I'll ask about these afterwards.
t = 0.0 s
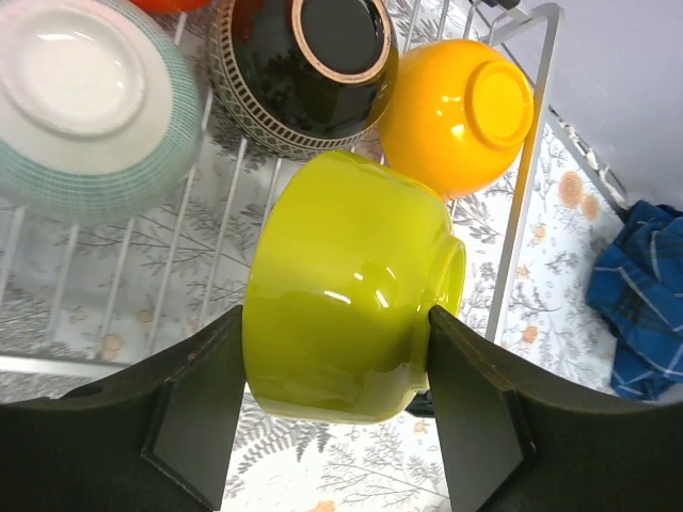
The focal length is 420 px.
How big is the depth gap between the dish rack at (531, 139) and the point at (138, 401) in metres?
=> ~0.215 m
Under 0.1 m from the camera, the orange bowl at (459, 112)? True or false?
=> False
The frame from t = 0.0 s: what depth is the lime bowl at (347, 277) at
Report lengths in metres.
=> ~0.125 m
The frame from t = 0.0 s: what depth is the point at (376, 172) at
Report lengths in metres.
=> ~0.150 m
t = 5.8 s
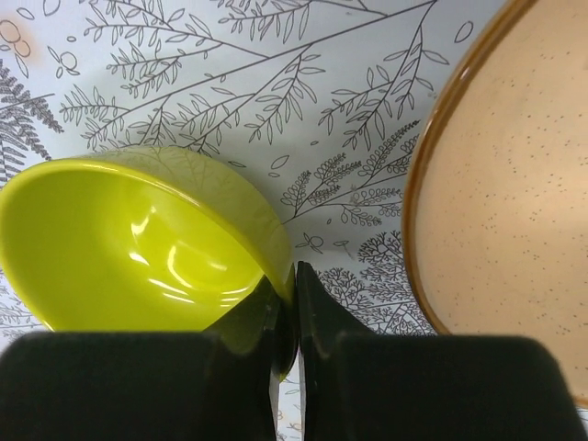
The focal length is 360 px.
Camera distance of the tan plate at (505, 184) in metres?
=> ~0.117 m
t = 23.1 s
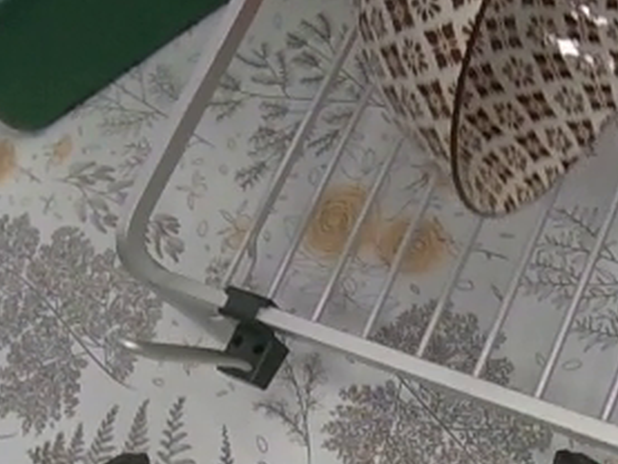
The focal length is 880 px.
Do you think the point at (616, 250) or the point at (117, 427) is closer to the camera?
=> The point at (616, 250)
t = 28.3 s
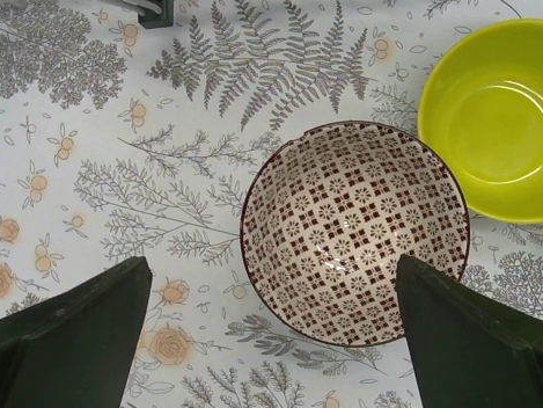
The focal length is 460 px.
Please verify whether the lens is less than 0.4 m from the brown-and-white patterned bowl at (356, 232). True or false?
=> True
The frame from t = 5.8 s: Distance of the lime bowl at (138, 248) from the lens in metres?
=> ~0.168 m
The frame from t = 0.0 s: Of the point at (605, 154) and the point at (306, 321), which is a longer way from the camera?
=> The point at (605, 154)
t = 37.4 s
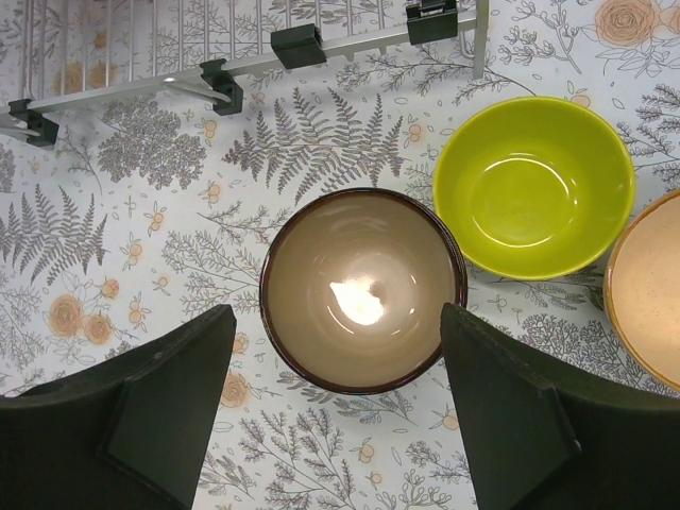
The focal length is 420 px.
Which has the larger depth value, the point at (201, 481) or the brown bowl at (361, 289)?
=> The point at (201, 481)
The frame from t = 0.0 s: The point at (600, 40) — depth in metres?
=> ~0.361 m
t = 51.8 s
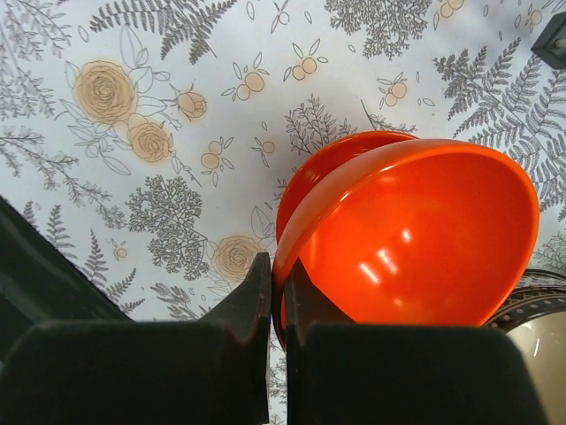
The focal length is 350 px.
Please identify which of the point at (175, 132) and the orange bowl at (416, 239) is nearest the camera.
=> The orange bowl at (416, 239)
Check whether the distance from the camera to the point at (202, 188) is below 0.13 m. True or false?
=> False
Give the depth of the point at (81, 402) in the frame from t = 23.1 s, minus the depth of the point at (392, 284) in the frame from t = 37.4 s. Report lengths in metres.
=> 0.147 m
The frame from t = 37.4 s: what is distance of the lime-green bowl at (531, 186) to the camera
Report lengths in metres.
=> ~0.287 m
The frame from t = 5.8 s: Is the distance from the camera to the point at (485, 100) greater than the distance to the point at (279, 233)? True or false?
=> False
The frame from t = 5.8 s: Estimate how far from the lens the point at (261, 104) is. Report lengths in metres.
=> ~0.132 m
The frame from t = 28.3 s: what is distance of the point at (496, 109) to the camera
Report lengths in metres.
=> ~0.287 m
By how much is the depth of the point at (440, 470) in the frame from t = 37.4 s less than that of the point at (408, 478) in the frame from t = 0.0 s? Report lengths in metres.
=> 0.075 m
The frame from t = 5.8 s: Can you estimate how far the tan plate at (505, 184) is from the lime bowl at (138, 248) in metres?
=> ~0.153 m
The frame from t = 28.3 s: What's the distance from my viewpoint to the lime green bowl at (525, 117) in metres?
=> ~0.285 m
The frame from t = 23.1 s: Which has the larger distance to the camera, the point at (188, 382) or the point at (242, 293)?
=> The point at (188, 382)
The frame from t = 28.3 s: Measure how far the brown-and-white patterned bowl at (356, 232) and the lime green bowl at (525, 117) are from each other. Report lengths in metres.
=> ~0.130 m
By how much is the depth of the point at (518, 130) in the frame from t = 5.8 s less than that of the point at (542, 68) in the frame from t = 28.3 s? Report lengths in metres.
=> 0.161 m
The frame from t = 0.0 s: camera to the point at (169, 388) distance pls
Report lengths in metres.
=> ~0.077 m
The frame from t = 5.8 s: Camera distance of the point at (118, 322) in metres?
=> ~0.162 m
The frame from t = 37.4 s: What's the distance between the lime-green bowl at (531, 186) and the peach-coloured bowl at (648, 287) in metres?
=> ~0.097 m
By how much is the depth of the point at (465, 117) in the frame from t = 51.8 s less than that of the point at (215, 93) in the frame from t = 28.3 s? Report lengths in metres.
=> 0.093 m
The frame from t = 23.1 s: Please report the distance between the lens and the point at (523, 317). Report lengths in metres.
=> ~0.355 m
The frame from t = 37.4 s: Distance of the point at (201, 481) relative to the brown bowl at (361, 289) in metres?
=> ~0.216 m
